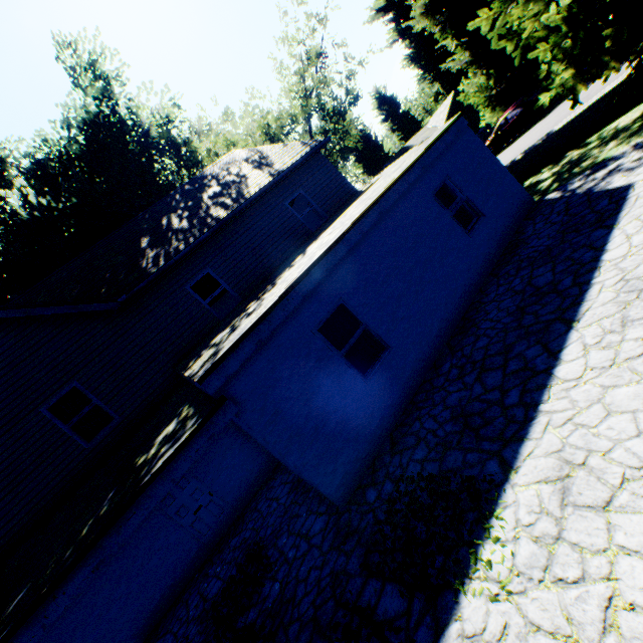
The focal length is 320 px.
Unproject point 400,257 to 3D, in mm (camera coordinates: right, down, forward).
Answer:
(1845, -1492, 7520)

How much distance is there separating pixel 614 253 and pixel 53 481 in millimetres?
13156

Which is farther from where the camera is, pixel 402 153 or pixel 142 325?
pixel 402 153

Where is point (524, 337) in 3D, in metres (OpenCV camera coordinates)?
(3.41, 0.26, 5.39)

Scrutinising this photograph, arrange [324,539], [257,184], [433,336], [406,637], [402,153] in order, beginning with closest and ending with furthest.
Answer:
[406,637] → [324,539] → [433,336] → [257,184] → [402,153]

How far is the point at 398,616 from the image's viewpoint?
3545mm

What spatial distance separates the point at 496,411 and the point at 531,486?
1.32 metres

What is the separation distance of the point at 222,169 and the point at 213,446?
13088mm

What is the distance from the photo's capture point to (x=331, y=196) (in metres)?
13.3

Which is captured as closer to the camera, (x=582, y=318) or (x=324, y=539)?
(x=582, y=318)

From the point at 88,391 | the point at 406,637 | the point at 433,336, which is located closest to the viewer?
the point at 406,637

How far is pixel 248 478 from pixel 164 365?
14.3 ft

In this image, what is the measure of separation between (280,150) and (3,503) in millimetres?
15263

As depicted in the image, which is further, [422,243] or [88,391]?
[88,391]

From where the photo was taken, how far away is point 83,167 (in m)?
26.1

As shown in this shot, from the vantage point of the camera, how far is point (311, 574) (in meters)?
5.15

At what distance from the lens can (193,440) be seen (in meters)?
5.16

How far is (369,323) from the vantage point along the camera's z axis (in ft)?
22.4

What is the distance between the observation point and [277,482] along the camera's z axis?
29.9ft

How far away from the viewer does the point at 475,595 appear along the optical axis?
3102mm

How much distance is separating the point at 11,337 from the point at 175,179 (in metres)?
20.5

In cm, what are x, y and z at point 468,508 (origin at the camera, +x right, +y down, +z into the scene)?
(176, 224, 384)

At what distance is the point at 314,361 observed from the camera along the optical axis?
6227 mm
